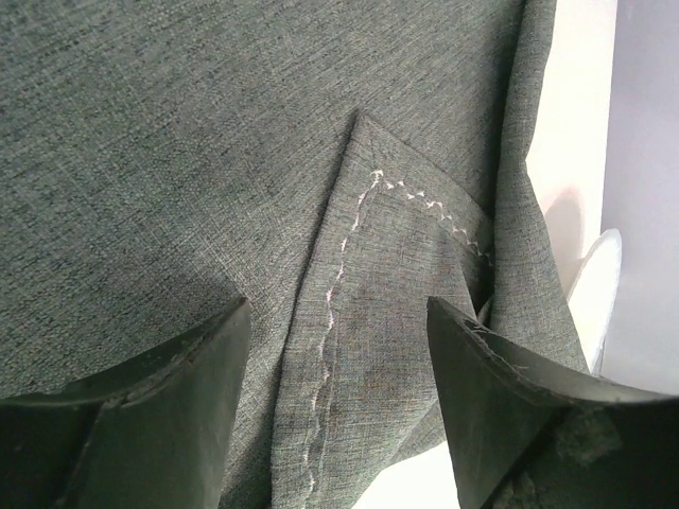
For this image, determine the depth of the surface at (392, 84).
7.0 inches
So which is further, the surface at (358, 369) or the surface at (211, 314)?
The surface at (358, 369)
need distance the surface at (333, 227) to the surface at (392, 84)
2.6 inches
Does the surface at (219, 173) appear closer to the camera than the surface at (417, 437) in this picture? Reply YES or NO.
YES
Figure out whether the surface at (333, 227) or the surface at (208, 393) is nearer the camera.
The surface at (208, 393)
